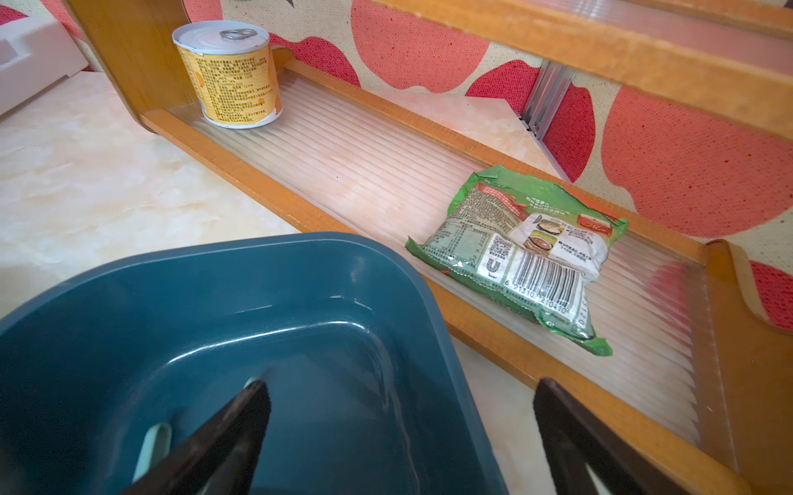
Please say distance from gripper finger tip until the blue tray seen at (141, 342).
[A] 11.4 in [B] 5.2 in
B
